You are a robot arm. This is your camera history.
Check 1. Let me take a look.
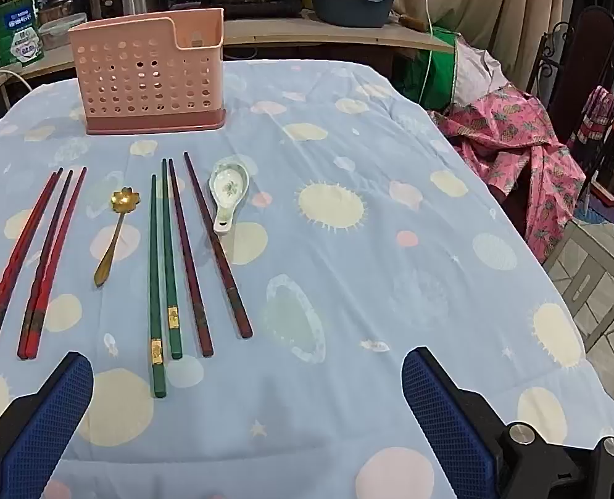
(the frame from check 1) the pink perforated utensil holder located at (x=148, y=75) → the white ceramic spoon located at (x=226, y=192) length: 18.7cm
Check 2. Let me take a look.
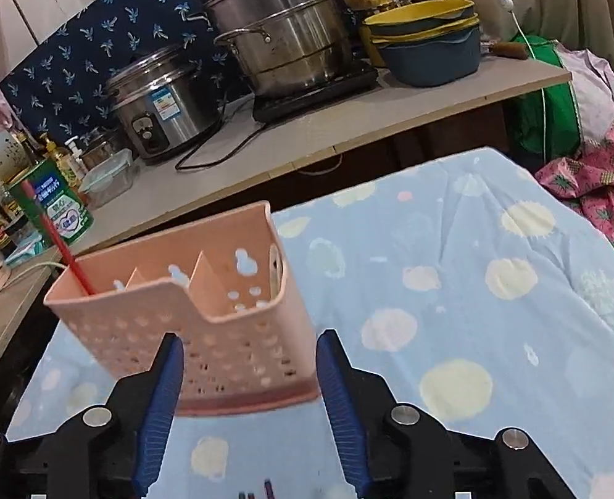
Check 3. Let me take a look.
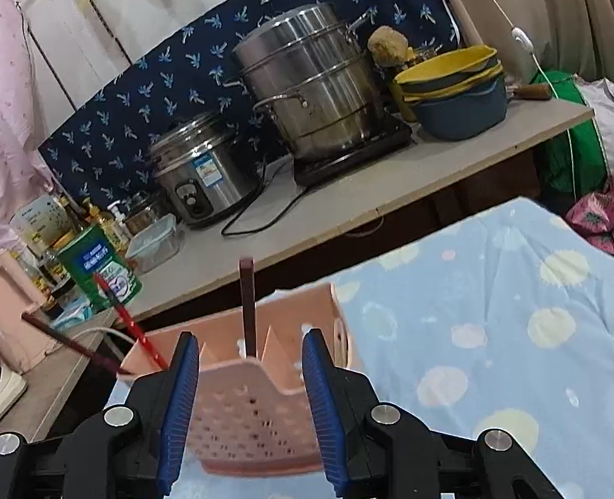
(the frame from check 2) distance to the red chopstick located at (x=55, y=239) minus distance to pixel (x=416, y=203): -16.2cm
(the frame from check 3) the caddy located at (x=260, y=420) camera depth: 26.8cm
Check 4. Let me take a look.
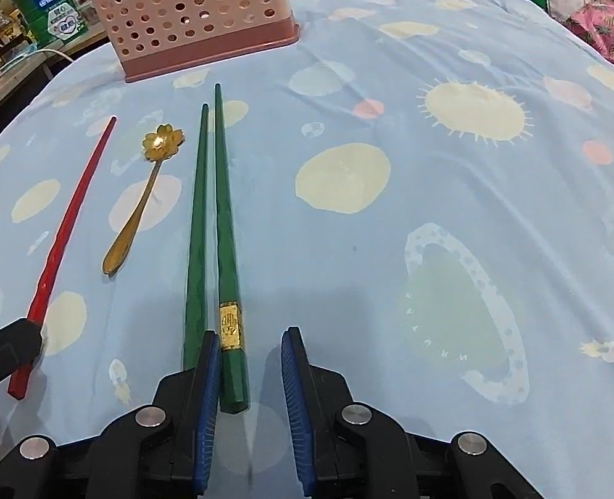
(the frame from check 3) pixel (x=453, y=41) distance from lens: 89.5cm
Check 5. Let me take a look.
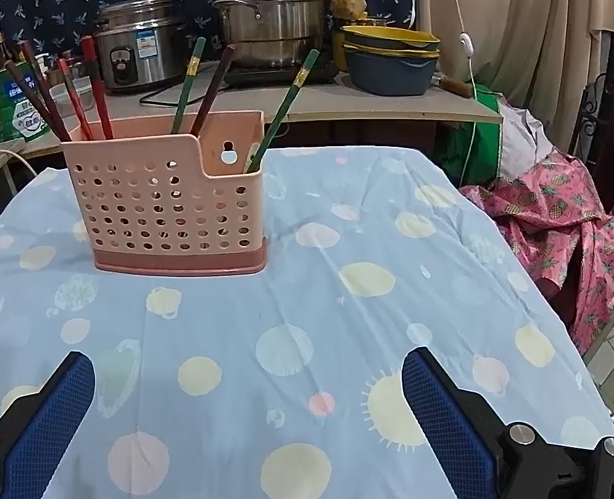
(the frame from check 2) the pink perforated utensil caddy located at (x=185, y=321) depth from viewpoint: 23.2cm
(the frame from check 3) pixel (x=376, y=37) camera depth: 82.0cm
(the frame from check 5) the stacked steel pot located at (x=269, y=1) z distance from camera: 72.7cm
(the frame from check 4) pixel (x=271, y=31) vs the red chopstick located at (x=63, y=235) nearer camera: the red chopstick located at (x=63, y=235)
